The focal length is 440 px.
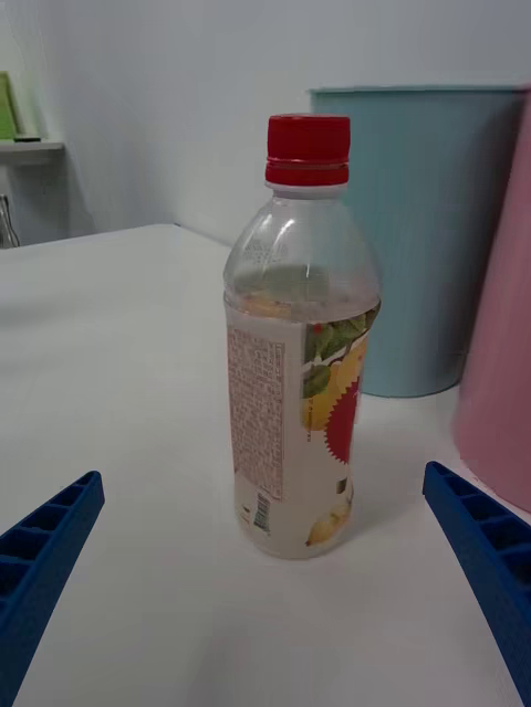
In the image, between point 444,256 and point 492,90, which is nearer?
point 492,90

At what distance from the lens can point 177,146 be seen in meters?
0.77

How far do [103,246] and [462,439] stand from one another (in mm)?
656

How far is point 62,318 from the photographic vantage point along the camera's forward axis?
19.51 inches

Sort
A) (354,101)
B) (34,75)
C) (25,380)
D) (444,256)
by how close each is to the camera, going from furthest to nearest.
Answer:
(34,75) → (25,380) → (444,256) → (354,101)

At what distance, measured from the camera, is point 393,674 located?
0.600 ft

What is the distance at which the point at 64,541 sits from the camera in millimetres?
112

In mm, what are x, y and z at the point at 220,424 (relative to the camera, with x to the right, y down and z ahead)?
(-30, 51, 329)

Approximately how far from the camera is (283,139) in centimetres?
15.0

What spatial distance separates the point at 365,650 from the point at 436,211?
0.821 ft

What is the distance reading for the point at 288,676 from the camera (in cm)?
18.2

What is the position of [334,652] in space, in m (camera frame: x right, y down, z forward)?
(0.033, 0.131, 0.191)

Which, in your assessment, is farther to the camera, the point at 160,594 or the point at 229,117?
the point at 229,117

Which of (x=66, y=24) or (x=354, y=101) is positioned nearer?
(x=354, y=101)

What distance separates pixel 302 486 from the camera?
203 mm

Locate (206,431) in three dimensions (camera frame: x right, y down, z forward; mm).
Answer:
(-40, 55, 323)

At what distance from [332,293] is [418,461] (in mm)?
180

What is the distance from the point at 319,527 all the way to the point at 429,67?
39.7 centimetres

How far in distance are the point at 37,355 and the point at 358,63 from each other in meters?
0.43

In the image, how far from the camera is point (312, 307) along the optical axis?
0.528 ft

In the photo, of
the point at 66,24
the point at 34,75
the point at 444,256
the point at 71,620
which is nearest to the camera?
the point at 71,620

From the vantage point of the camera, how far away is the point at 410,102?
0.25m

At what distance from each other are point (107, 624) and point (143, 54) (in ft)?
2.91
